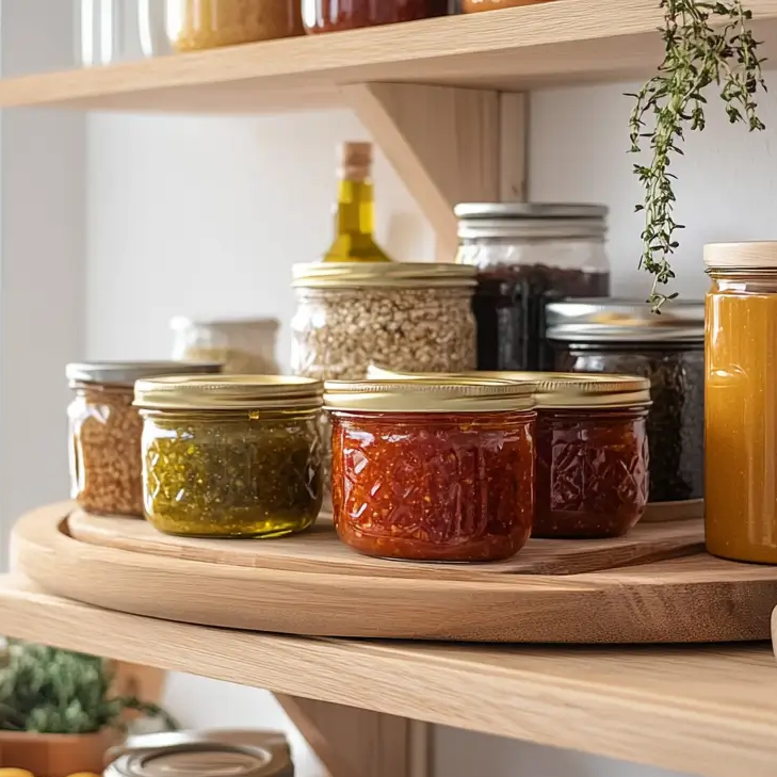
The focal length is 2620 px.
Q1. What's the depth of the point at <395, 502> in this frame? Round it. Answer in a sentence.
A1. The point at <395, 502> lies at roughly 98 cm from the camera.

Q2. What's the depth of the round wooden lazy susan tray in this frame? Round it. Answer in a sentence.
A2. The round wooden lazy susan tray lies at roughly 96 cm from the camera.

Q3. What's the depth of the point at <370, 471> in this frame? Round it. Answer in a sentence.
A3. The point at <370, 471> lies at roughly 98 cm from the camera.

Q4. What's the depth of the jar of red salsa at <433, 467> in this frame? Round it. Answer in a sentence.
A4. The jar of red salsa at <433, 467> lies at roughly 97 cm from the camera.

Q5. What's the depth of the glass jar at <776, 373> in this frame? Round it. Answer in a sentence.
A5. The glass jar at <776, 373> lies at roughly 97 cm from the camera.

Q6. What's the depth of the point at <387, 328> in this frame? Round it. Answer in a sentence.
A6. The point at <387, 328> lies at roughly 108 cm from the camera.

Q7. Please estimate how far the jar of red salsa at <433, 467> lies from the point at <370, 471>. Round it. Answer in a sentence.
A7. Going straight from the jar of red salsa at <433, 467> to the point at <370, 471> covers 3 cm.

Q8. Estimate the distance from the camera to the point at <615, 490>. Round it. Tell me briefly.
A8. The camera depth at the point at <615, 490> is 101 cm.

